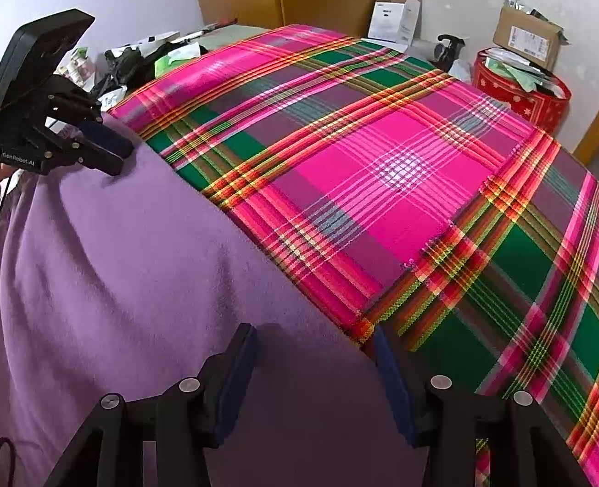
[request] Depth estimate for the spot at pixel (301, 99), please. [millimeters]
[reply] 230
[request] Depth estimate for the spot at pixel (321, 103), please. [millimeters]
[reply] 223
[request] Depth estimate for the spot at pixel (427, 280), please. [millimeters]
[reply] 133
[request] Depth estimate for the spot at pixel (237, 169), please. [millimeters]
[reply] 190
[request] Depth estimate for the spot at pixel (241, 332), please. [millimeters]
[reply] 110
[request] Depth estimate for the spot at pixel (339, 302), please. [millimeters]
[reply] 134
